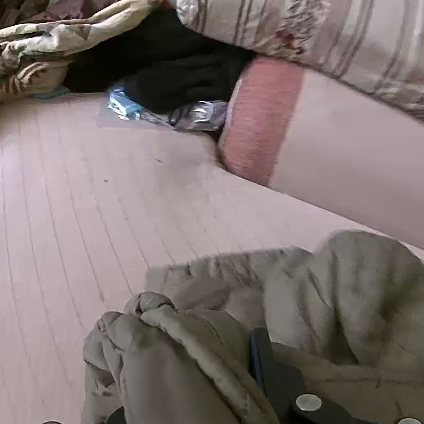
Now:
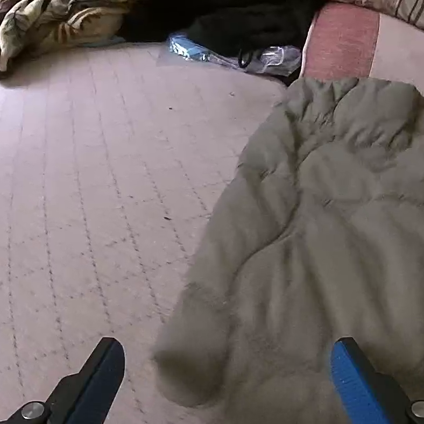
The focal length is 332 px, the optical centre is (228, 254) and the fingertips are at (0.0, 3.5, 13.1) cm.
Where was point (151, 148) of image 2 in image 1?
[89, 226]
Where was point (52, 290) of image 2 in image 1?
[27, 355]
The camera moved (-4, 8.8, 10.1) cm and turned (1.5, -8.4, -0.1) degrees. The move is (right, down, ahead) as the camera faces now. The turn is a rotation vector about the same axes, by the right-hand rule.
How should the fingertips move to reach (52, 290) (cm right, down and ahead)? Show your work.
Same point in image 1: (27, 355)
Lens distortion: too large to triangulate
Estimated depth ≈ 21.5 cm
Right of the camera ≈ -12.7 cm
Down from the camera ≈ 2.6 cm
From the fingertips = (right, down, depth) − fingertips = (-12.7, 2.6, 21.5) − (0.0, 3.5, 13.1) = (-12.7, -0.9, 8.4) cm
Between the fingers? no
